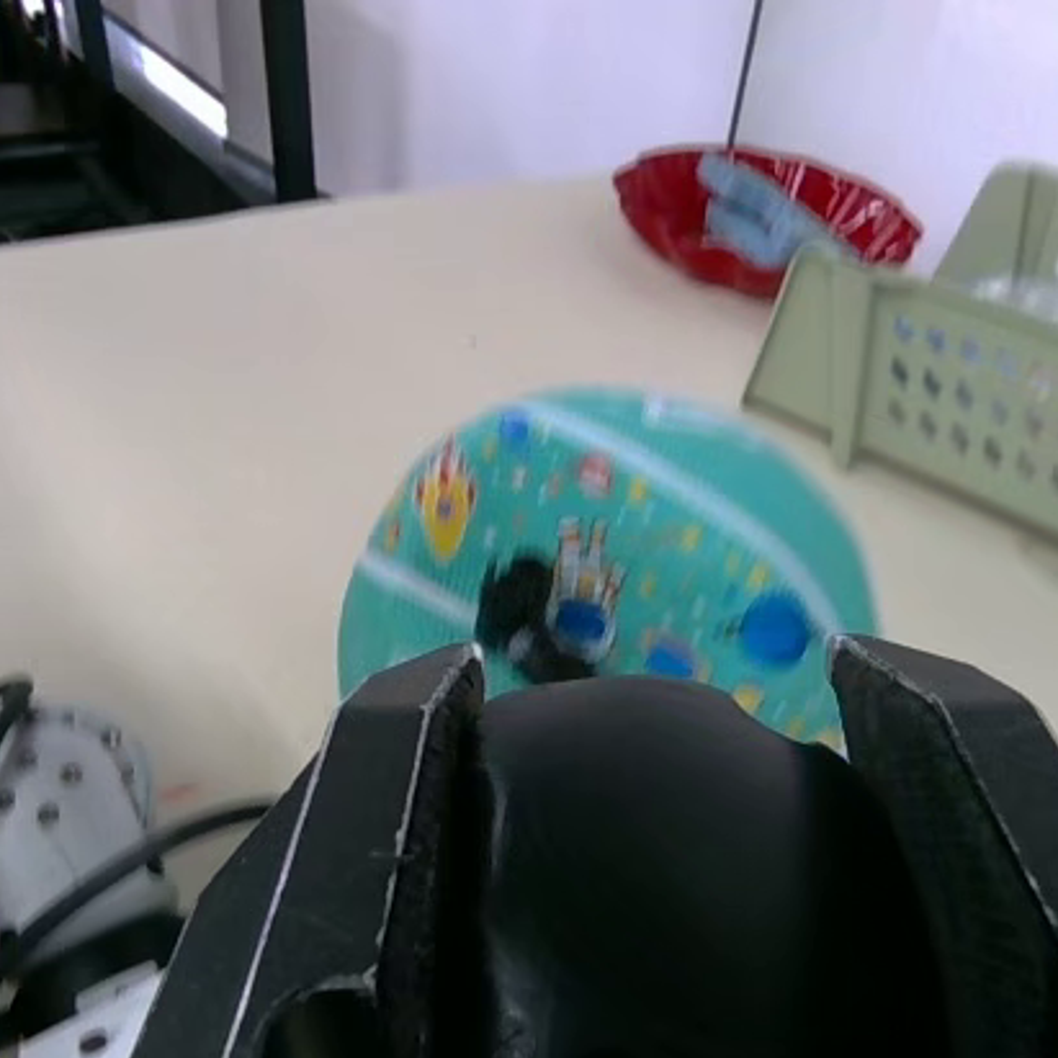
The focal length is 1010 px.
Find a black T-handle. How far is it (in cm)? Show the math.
Pixel: (675, 953)
Endpoints: (456, 956), (933, 956)
Size in pixels = 933 − 456 = 477 px
Physical size ≈ 3.3 cm
Depth = focal length × physical size ÷ size in pixels = 1010 × 3.3 ÷ 477 = 7.0 cm
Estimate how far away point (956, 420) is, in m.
0.525
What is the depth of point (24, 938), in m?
0.247
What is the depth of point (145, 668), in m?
0.418
